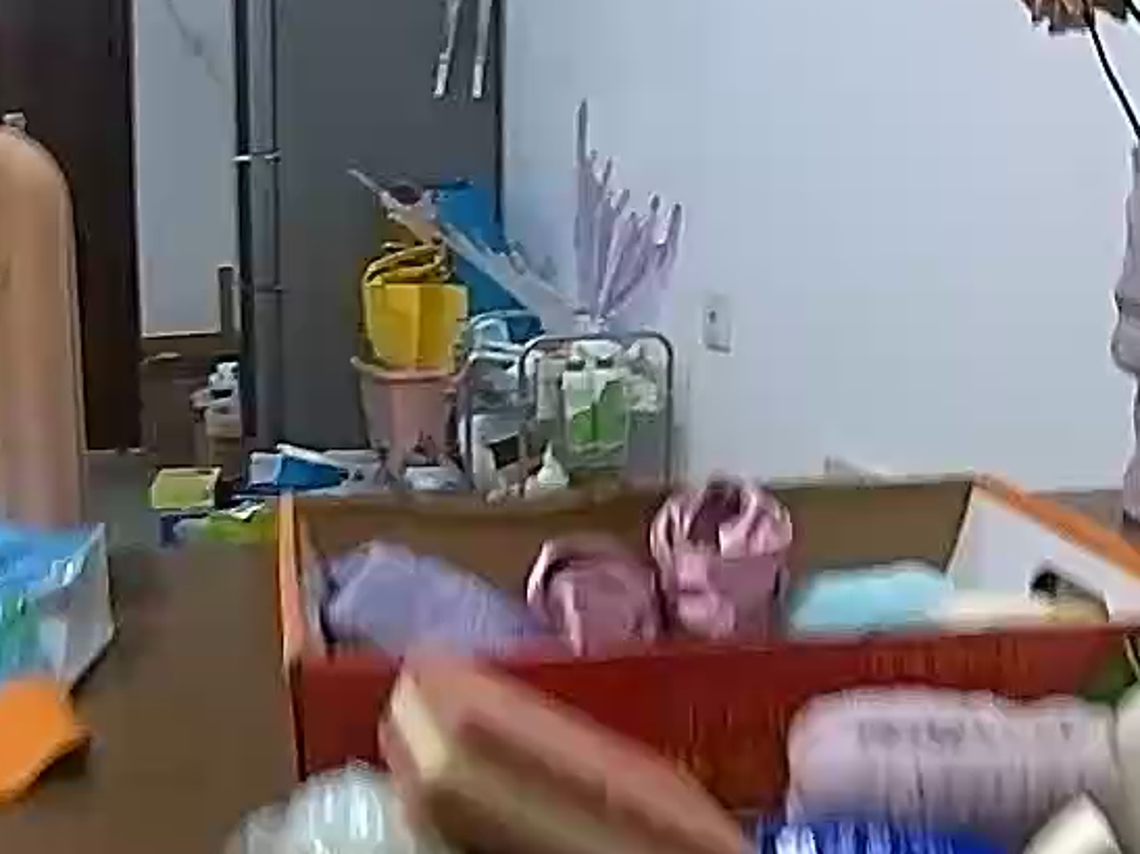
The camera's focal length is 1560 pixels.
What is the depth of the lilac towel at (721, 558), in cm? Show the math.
Real size ≈ 5.8 cm
Opposite edges: (653, 558), (790, 558)
Size in the image = 790 − 653 = 137 px
Depth = focal length × real size ÷ size in the image = 1560 × 5.8 ÷ 137 = 66.0 cm
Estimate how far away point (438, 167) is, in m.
3.304
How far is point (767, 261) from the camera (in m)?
2.075
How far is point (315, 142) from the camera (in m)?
3.233
